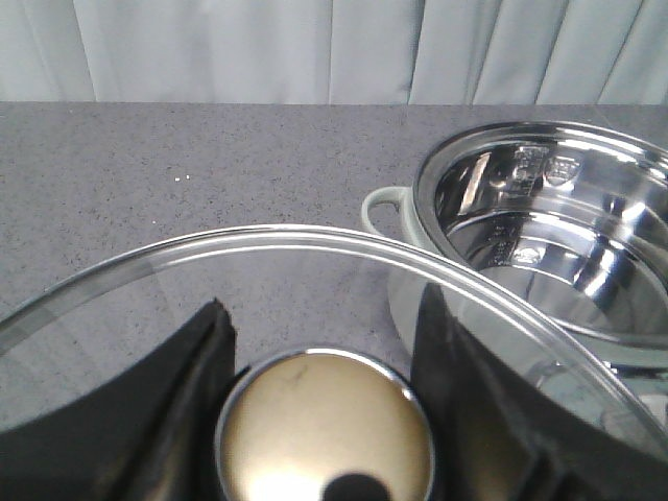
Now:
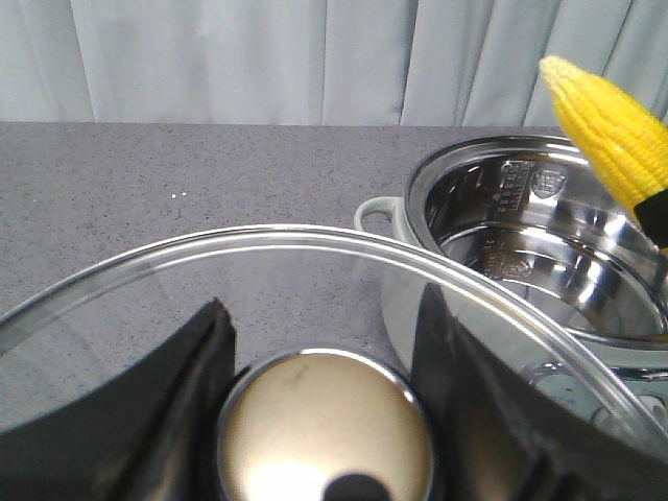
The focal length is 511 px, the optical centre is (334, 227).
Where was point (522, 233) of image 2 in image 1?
[534, 219]
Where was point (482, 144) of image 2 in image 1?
[494, 130]
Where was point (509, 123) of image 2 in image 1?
[523, 100]
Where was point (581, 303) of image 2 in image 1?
[593, 291]
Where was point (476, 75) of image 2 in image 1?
[488, 51]
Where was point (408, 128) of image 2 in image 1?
[417, 107]
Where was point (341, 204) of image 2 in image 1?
[348, 187]
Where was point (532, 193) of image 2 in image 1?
[545, 180]
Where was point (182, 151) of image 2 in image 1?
[185, 132]
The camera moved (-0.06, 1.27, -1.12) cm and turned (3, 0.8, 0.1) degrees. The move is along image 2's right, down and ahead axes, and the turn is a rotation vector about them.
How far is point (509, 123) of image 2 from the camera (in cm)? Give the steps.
Same point in image 1: (523, 100)
Lens distortion: small
Corrected for the turn = (523, 100) rotated by (-3, -0.8, -0.1) degrees = (513, 128)
Parallax in y = 128 - 123 = 5 px, too small to triangulate
Depth ≈ 78.0 cm
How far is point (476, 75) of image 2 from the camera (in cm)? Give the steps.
Same point in image 1: (488, 51)
Lens distortion: small
Corrected for the turn = (488, 51) rotated by (-3, -0.8, -0.1) degrees = (478, 81)
Parallax in y = 81 - 75 = 6 px, too small to triangulate
Depth ≈ 71.9 cm
